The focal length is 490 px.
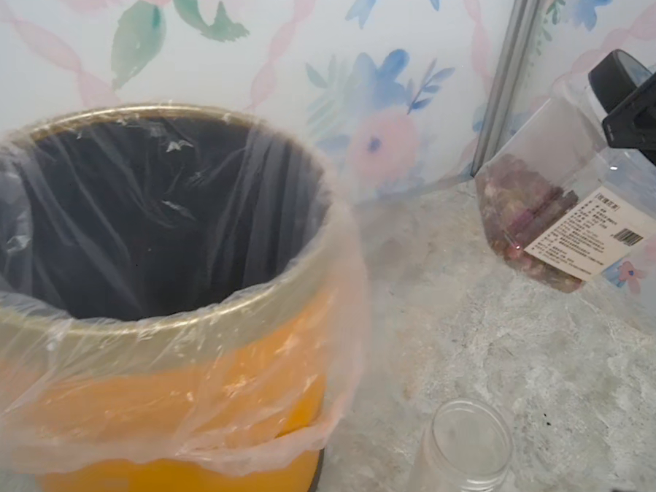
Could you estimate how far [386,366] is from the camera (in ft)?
1.789

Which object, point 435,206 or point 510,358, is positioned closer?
point 510,358

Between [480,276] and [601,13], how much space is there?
0.395 metres

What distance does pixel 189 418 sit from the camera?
0.802ft

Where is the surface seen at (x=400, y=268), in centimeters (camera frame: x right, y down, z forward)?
(10.3, 2.9, 66.8)

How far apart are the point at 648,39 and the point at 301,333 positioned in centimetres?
63.8

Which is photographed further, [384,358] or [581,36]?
[581,36]

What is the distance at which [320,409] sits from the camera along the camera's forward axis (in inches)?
13.11

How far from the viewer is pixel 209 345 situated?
0.772 ft

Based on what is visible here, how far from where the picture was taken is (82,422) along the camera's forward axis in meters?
0.229

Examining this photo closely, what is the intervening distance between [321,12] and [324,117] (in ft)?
0.428

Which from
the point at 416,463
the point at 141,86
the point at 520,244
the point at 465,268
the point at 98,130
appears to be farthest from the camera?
the point at 465,268

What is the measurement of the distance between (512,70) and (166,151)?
0.620 metres

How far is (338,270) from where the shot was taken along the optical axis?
0.920 feet

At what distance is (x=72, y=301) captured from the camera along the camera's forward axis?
0.404m

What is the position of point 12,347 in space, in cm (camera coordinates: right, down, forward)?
(-13.3, 4.0, 22.4)

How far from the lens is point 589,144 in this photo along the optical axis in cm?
26.3

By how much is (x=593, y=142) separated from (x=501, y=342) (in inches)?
14.33

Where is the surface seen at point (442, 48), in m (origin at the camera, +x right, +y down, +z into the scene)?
(0.177, -0.280, 0.723)

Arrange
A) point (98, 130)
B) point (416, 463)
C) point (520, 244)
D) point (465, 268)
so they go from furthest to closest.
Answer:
point (465, 268), point (416, 463), point (98, 130), point (520, 244)

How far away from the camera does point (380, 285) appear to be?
25.19 inches

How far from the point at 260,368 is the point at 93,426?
7.6 cm

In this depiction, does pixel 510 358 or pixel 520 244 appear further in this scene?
pixel 510 358
